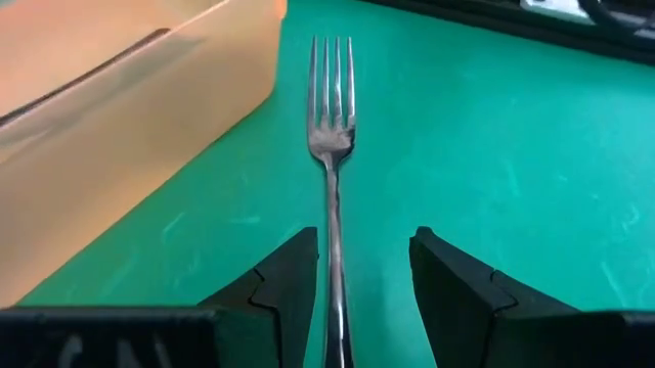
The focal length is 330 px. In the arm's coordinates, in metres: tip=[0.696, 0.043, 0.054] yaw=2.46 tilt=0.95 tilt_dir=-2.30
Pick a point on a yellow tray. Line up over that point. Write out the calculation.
Yellow tray: pixel (123, 112)
Where the gripper would land: (349, 274)
Offset right in the picture ≈ -0.086 m
Offset up in the picture ≈ 0.039 m
Picture right, in the arm's axes = (cos(yaw), sin(yaw)) = (cos(2.46), sin(2.46)) = (-0.777, 0.630)
Picture up, in the arm's axes = (-sin(yaw), cos(yaw)) = (-0.630, -0.777)
Move = offset right * picture right + offset up * picture up = -0.086 * (-0.777, 0.630) + 0.039 * (-0.630, -0.777) = (0.042, -0.084) m
New position = tip + move = (0.696, 0.043) + (0.042, -0.084) = (0.738, -0.041) m
Length of the move = sqrt(0.042^2 + (-0.084)^2) = 0.094 m
Already lined up (within 0.02 m)? 0.094 >= 0.02, so no
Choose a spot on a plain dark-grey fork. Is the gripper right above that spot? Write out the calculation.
Plain dark-grey fork: pixel (330, 143)
Where the gripper would land: (349, 274)
Offset right in the picture ≈ -0.009 m
Offset up in the picture ≈ 0.067 m
Picture right, in the arm's axes = (cos(yaw), sin(yaw)) = (cos(2.46), sin(2.46)) = (-0.777, 0.630)
Picture up, in the arm's axes = (-sin(yaw), cos(yaw)) = (-0.630, -0.777)
Move = offset right * picture right + offset up * picture up = -0.009 * (-0.777, 0.630) + 0.067 * (-0.630, -0.777) = (-0.035, -0.058) m
New position = tip + move = (0.696, 0.043) + (-0.035, -0.058) = (0.661, -0.015) m
Length of the move = sqrt((-0.035)^2 + (-0.058)^2) = 0.068 m
Lined up (within 0.02 m)? 0.068 >= 0.02, so no
